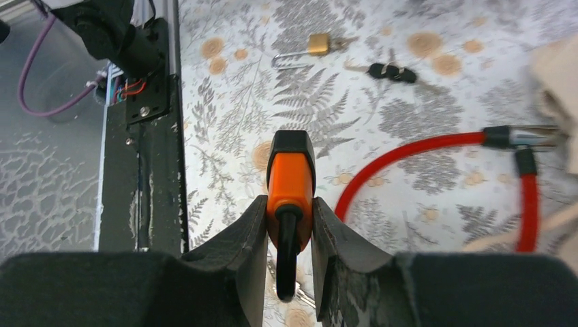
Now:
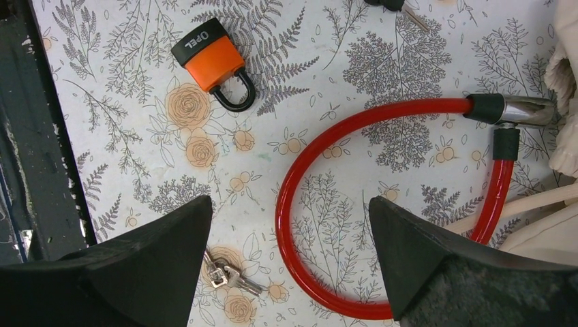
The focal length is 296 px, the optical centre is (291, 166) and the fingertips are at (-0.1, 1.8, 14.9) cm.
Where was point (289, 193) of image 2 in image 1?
[341, 216]
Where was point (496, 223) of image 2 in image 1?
[537, 233]
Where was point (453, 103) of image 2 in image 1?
[469, 135]
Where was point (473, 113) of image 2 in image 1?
[487, 140]
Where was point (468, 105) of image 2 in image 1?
[482, 135]
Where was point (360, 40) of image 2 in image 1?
[388, 104]
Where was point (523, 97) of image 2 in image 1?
[531, 125]
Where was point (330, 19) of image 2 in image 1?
[366, 94]
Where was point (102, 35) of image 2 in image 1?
[217, 118]
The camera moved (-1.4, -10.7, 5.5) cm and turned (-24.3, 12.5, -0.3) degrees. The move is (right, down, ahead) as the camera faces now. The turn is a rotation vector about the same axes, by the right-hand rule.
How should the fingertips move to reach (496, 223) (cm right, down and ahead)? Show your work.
In image 1: (537, 233)
Lens distortion: small
Corrected for the turn = (537, 233) rotated by (24.3, -12.5, 0.3) degrees = (442, 106)
Parallax in y = 106 - 223 = -117 px
Pixels from centre = 106 - 166 = -60 px
Depth = (focal length * move down - pixels from centre * move ahead) / parallax = (296 * (-10.7) - (-60) * 5.5) / (-117) = (-3167.2 - (-330)) / (-117) = -2837.2 / (-117) = 24.2 cm
Right of the camera ~ 17.0 cm
Down from the camera ~ 4.7 cm
From the fingertips = (right, down, depth) - fingertips = (17.0, 4.7, 24.2) - (-0.1, 1.8, 14.9) = (17.1, 2.9, 9.3) cm
Between the fingers? no
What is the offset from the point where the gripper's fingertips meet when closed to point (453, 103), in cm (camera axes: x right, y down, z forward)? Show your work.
In image 1: (469, 135)
Lens distortion: small
Corrected for the turn = (469, 135) rotated by (24.3, -12.5, 0.3) degrees = (408, 5)
Parallax in y = 5 - 103 = -98 px
Pixels from centre = 5 - 166 = -161 px
Depth = (focal length * move down - pixels from centre * move ahead) / parallax = (296 * (-10.7) - (-161) * 5.5) / (-98) = (-3167.2 - (-885.5)) / (-98) = -2281.7 / (-98) = 23.3 cm
Right of the camera ~ 12.9 cm
Down from the camera ~ -5.1 cm
From the fingertips = (right, down, depth) - fingertips = (12.9, -5.1, 23.3) - (-0.1, 1.8, 14.9) = (13.0, -6.9, 8.4) cm
Between the fingers? no
